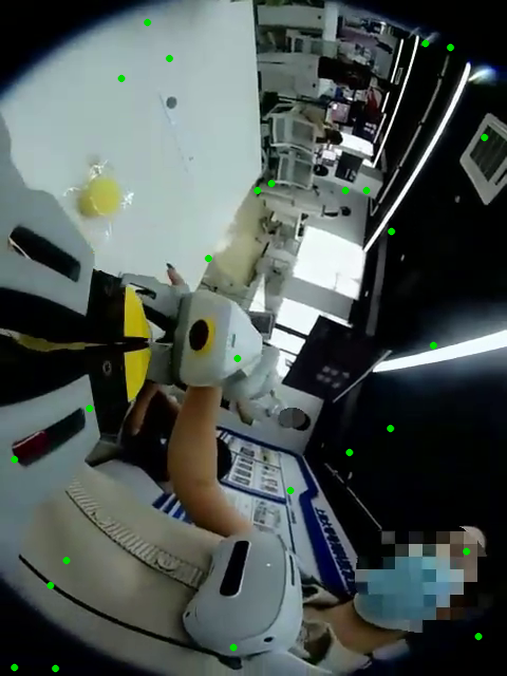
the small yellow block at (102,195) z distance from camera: 0.3 m
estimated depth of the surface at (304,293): 5.2 m
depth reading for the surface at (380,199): 4.5 m
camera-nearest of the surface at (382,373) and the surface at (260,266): the surface at (382,373)
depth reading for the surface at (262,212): 4.1 m
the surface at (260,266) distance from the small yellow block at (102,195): 4.9 m
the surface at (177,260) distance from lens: 0.7 m
